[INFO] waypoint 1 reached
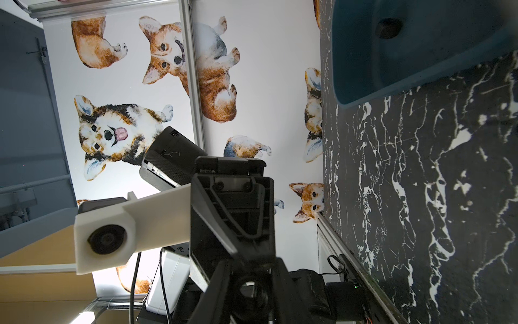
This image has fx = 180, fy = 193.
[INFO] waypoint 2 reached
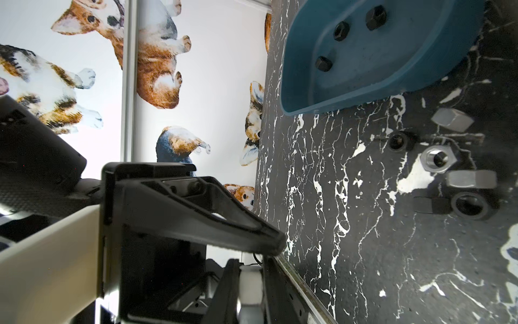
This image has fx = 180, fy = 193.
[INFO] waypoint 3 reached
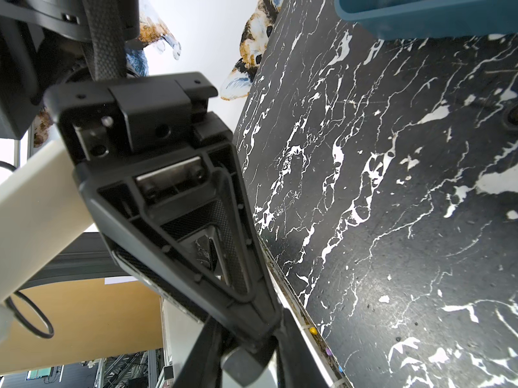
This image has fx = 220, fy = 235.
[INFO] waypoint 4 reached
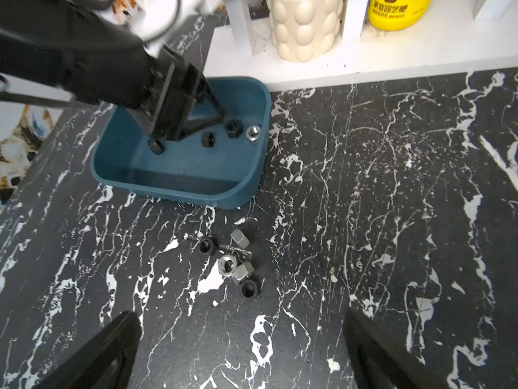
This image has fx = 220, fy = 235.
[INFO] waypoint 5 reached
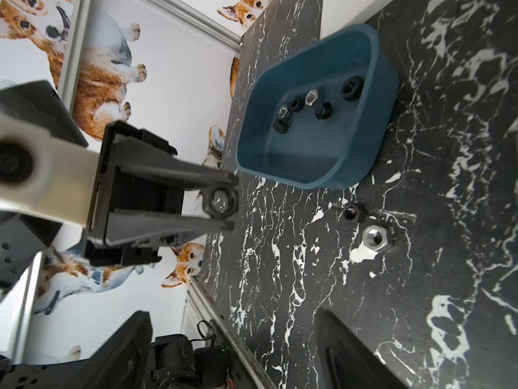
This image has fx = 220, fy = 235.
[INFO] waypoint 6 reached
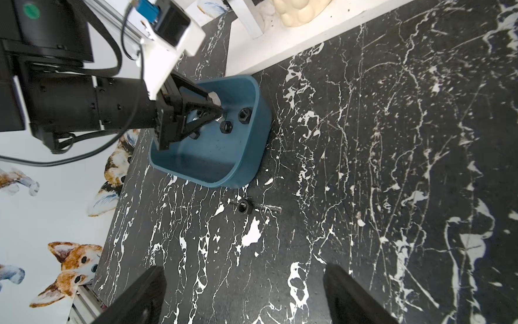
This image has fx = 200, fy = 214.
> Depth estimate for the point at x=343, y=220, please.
22.9 centimeters
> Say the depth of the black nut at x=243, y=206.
30.0 centimeters
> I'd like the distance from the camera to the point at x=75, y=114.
19.8 centimeters
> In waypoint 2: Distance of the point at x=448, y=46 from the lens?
13.8 centimeters
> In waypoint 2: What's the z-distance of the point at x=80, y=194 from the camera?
16.2 centimeters
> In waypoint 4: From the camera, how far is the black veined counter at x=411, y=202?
25.3 centimeters
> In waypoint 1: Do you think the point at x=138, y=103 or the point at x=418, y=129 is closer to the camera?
the point at x=418, y=129
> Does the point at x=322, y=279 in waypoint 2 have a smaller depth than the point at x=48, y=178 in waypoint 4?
yes
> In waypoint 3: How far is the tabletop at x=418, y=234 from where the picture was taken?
19.8 centimeters
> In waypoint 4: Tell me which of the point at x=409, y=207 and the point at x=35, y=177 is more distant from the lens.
the point at x=35, y=177
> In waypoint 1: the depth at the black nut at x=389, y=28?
22.8 centimeters
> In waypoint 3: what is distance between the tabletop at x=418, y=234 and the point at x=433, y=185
4.2 centimeters
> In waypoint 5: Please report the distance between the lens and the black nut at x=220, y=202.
14.4 centimeters
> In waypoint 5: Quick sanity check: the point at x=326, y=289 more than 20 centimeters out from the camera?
yes
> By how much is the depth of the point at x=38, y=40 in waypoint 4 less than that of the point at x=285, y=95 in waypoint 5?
29.5 centimeters
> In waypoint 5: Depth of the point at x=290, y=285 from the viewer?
33.1 centimeters
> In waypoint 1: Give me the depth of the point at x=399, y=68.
23.5 centimeters
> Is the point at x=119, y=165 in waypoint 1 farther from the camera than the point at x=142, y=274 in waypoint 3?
yes
